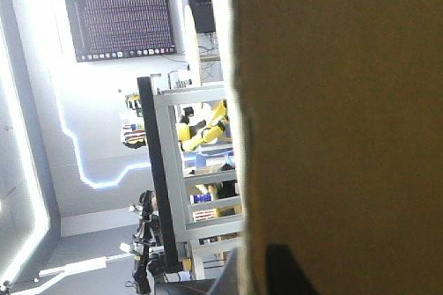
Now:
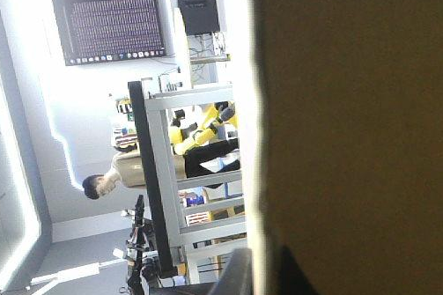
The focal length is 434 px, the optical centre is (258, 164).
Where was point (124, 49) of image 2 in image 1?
[135, 46]
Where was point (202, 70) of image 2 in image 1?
[211, 67]
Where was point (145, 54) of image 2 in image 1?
[155, 51]
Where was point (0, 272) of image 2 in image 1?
[9, 265]
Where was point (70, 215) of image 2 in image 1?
[79, 210]
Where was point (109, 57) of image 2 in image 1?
[120, 54]
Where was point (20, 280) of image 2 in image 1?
[29, 272]
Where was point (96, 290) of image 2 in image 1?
[103, 284]
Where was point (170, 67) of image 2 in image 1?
[180, 64]
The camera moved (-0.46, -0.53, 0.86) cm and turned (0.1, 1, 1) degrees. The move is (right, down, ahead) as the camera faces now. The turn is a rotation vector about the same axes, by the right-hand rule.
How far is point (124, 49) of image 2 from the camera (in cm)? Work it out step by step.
Same point in image 1: (135, 46)
Lens distortion: small
Without the rotation = (135, 46) rotated by (-0.1, -1, -1) degrees = (125, 48)
Disparity in x = 125 − 124 = 1 px, too small to triangulate
Depth ≈ 468.2 cm
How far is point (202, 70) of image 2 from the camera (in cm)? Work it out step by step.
Same point in image 1: (211, 67)
Lens distortion: small
Without the rotation = (211, 67) rotated by (-0.1, -1, -1) degrees = (202, 68)
Disparity in y = 68 − 70 = -2 px, too small to triangulate
Depth ≈ 452.0 cm
